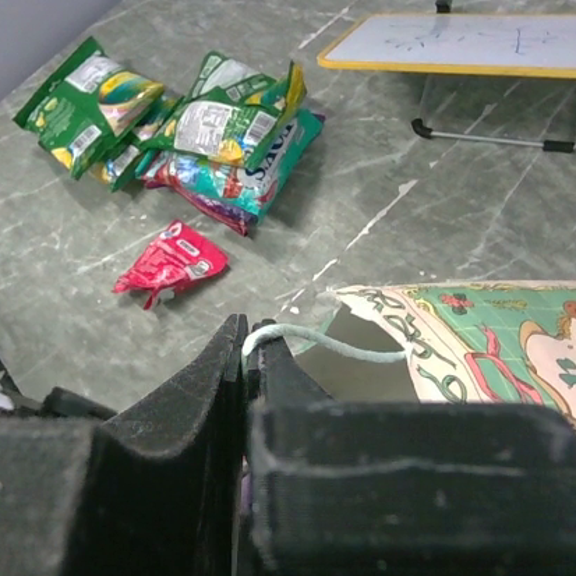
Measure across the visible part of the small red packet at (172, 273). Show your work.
Physical size ≈ 9.3 cm
Opposite edges: (145, 304), (205, 238)
Apparent size = √((205 − 145)² + (304 − 238)²) = 89 px
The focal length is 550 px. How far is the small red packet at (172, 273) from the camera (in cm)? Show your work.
Distance = focal length × physical size ÷ apparent size = 550 × 9.3 ÷ 89 = 57.5 cm
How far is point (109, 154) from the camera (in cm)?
59.1
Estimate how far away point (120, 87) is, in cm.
58.9
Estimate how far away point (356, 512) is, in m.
0.039
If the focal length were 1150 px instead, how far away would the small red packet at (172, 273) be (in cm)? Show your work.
Distance = focal length × physical size ÷ apparent size = 1150 × 9.3 ÷ 89 = 120.2 cm
